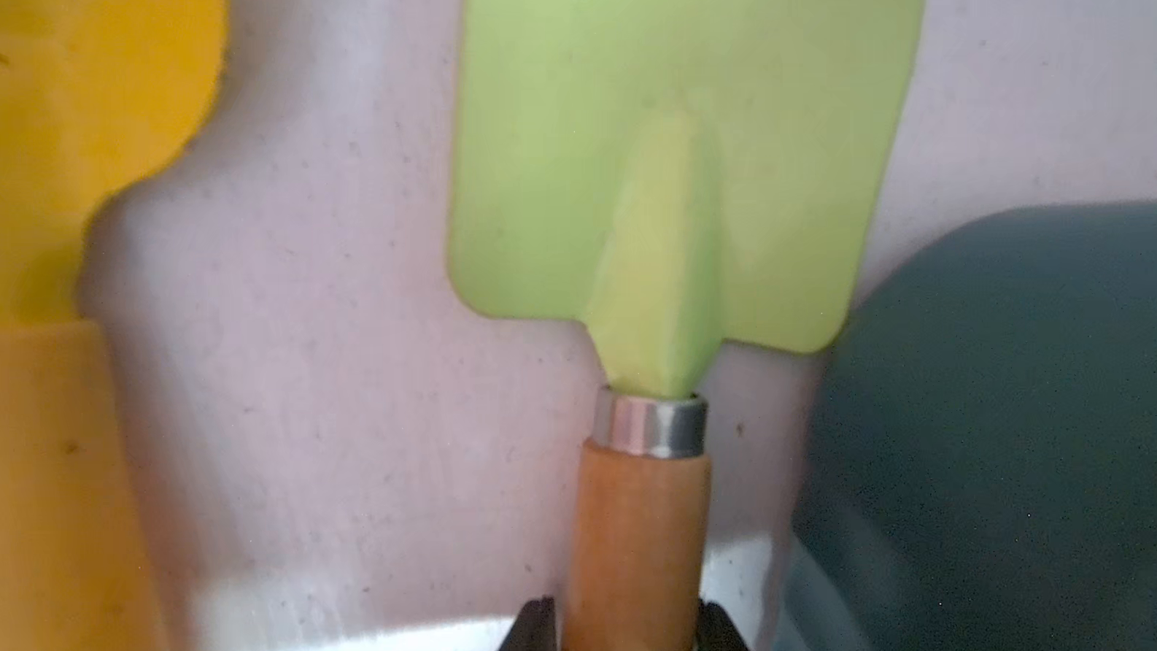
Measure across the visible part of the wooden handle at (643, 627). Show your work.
Real span ≈ 2.1 cm
Edge pixels: (563, 618), (693, 633)
Span in the image = √((693 − 563)² + (633 − 618)²) = 131 px
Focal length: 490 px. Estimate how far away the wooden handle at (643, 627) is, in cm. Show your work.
Depth = focal length × real span ÷ span in the image = 490 × 2.1 ÷ 131 = 7.9 cm
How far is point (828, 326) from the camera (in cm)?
9.0
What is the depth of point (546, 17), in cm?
6.9
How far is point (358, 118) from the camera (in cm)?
7.1
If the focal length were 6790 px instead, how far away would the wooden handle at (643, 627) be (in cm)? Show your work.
Depth = focal length × real span ÷ span in the image = 6790 × 2.1 ÷ 131 = 108.8 cm
